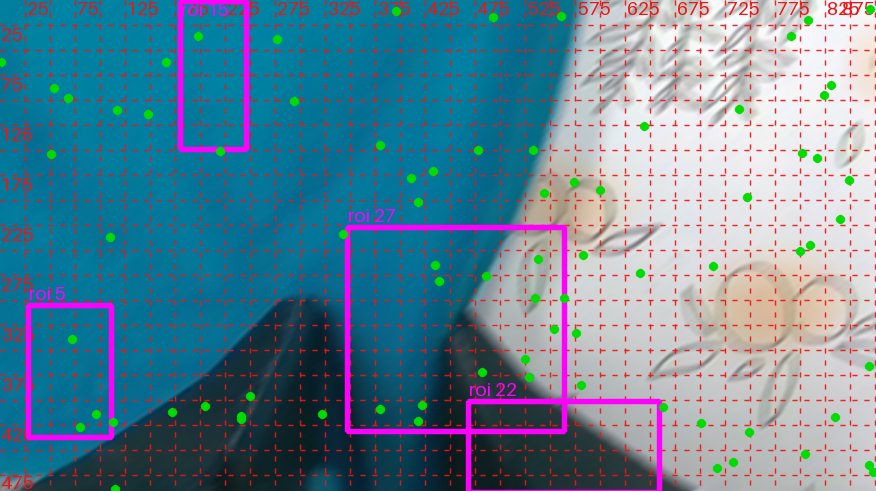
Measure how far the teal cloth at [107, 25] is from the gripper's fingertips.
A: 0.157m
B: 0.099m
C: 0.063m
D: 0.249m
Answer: C
